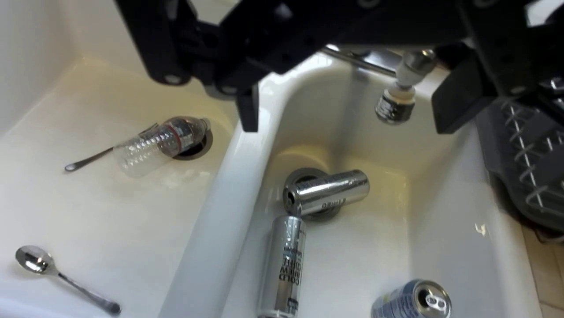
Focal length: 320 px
(1) the depth at point (105, 303)? [cm] Number only.
Solution: 31.1
(2) For the log: distance between point (328, 255) and point (320, 243)? [cm] Number only.
Solution: 1.6
(3) Tell me the distance between the camera and point (325, 293). [cm] Number only.
Solution: 33.4
(4) How far away from the viewer does point (357, 163) sit? [cm] Number only.
Solution: 42.2
